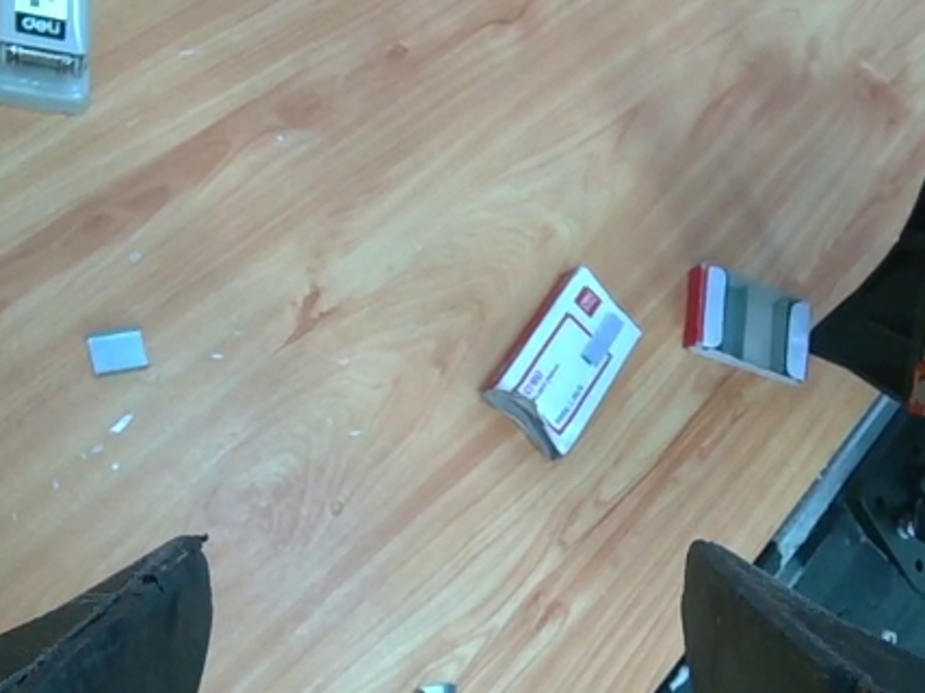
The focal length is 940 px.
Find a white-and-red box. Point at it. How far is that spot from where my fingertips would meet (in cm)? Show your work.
Where the fingertips would meet: at (443, 560), depth: about 14.9 cm
White-and-red box: at (566, 360), depth: about 36.2 cm
Ahead = object depth - fingertip depth = 36.2 - 14.9 = 21.3 cm
Right of the fingertips: about 4.5 cm
Down from the fingertips: about -5.2 cm
Distance = sqrt(ahead^2 + right^2 + down^2) = sqrt(21.3^2 + 4.5^2 + (-5.2)^2) = 22.4 cm
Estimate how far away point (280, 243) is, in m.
0.323
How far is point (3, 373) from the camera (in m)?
0.275
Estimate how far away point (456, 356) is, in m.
0.352
